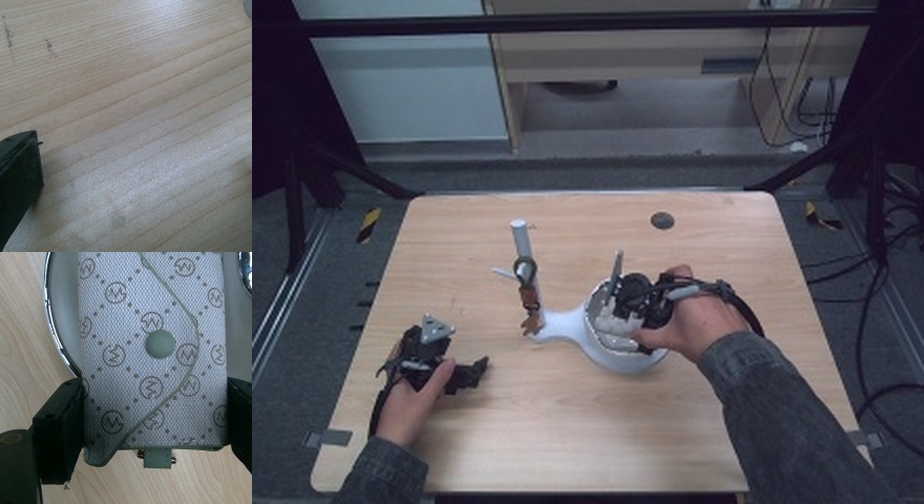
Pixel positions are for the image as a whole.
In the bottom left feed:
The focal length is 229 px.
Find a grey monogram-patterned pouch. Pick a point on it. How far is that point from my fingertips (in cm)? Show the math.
Where the fingertips would meet: at (153, 391), depth ≈ 11.2 cm
Grey monogram-patterned pouch: at (152, 351), depth ≈ 7.6 cm
Ahead = object depth - fingertip depth = 7.6 - 11.2 = -3.6 cm
Right of the fingertips ≈ -0.3 cm
Down from the fingertips ≈ -1.5 cm
Straight-line distance = sqrt(ahead^2 + right^2 + down^2) = sqrt((-3.6)^2 + (-0.3)^2 + (-1.5)^2) = 3.9 cm
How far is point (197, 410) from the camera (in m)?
0.078
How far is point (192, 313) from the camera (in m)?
0.079
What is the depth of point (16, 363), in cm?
18.1
